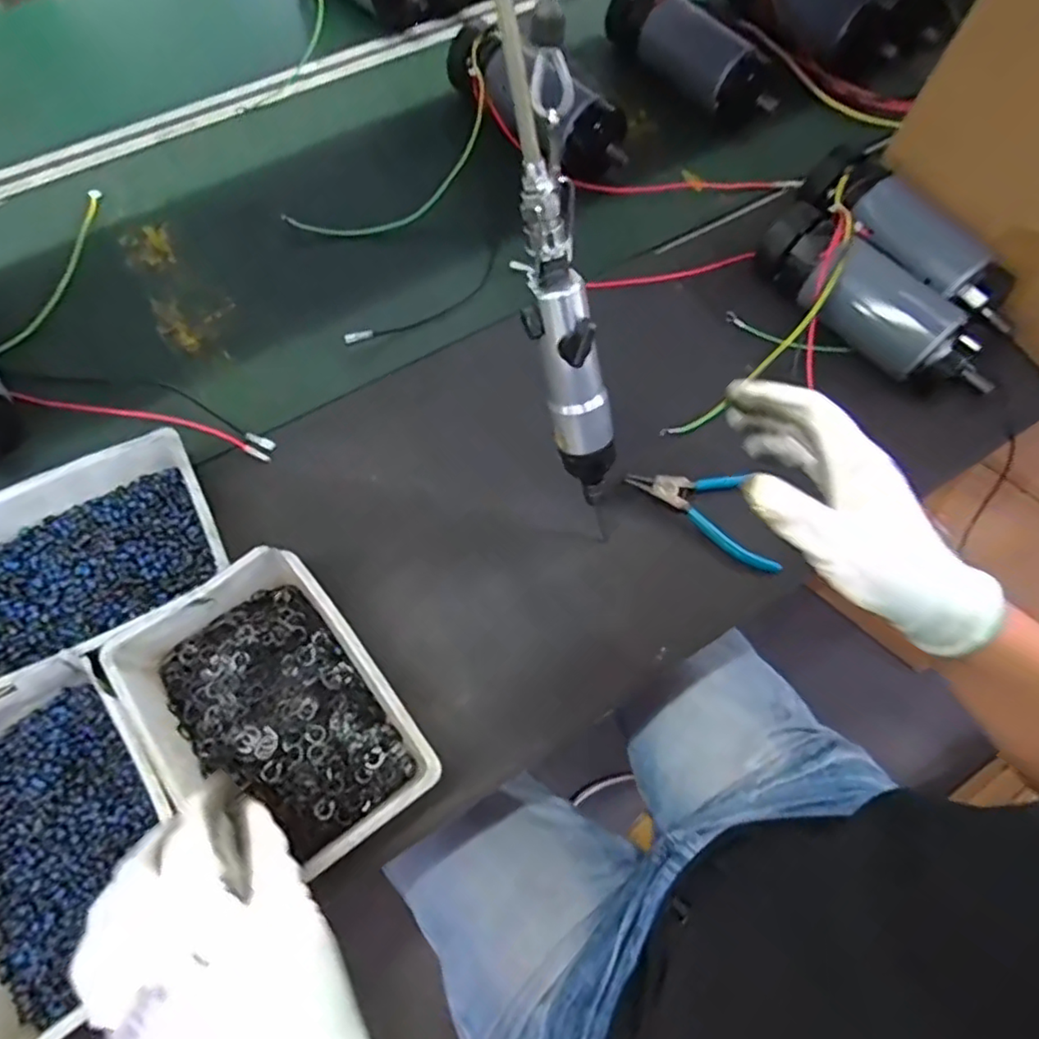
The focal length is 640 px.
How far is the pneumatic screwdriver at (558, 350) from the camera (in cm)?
40.8
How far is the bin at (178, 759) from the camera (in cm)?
43.6
